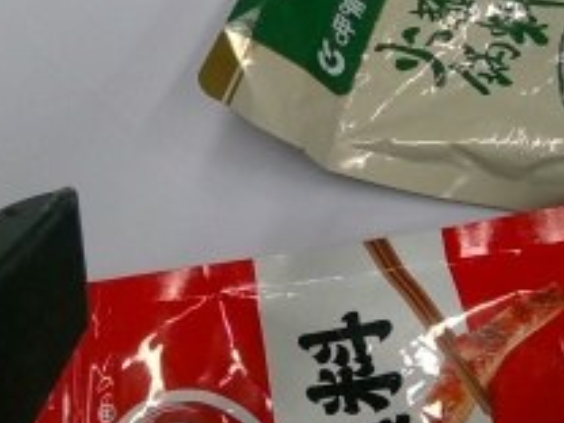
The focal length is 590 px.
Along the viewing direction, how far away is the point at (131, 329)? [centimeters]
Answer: I'd say 18.0 cm.
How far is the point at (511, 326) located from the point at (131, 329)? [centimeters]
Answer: I get 11.0 cm.
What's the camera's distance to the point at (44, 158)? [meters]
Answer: Depth: 0.208 m.
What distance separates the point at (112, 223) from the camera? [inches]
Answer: 7.8 in from the camera.
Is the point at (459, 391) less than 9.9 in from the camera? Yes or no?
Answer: Yes
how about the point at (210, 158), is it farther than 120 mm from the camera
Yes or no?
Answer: Yes
